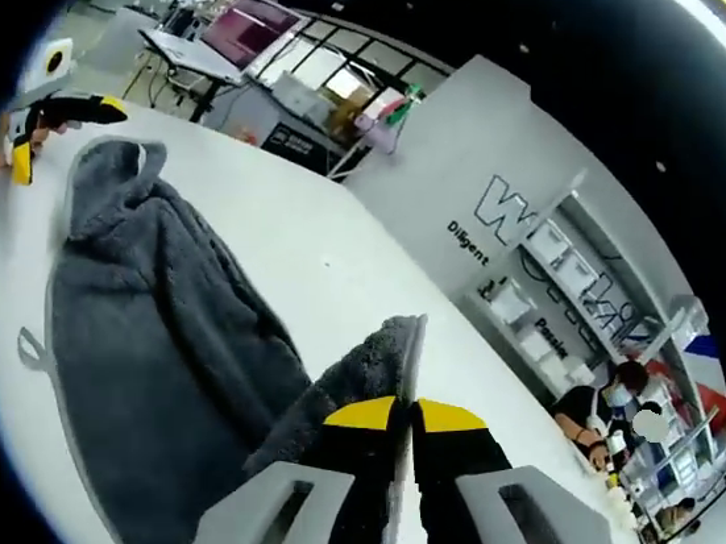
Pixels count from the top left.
Out of pixel (472, 82) and pixel (447, 373), which one is the farther away? Return JSON.
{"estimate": "pixel (472, 82)"}
Find the distance between pixel (519, 368) and the camera. Answer in feet. Round it. Return JSON.
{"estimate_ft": 7}
Is the camera closer to pixel (165, 287) than to pixel (426, 81)? Return JSON.
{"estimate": true}
distance from camera to pixel (382, 214)? Answer in feet. Round it. Return JSON.
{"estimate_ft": 9}
Guess how far pixel (442, 66) is from the lens. Answer in feet. Round it. Return JSON.
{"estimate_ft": 10}
how far between pixel (447, 373) and pixel (426, 81)
Answer in feet. Round it. Return JSON.
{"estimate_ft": 13}
